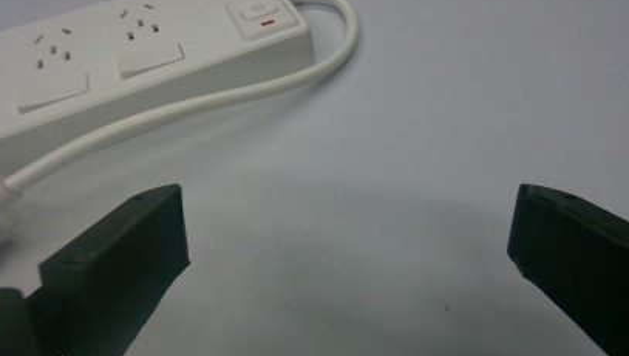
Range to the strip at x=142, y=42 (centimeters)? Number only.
16.5
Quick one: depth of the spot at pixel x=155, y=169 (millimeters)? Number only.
151
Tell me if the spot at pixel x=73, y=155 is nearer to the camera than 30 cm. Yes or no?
yes
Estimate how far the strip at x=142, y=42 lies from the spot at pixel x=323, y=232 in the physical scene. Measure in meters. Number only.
0.130
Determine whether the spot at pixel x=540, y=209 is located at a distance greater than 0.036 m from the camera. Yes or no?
yes
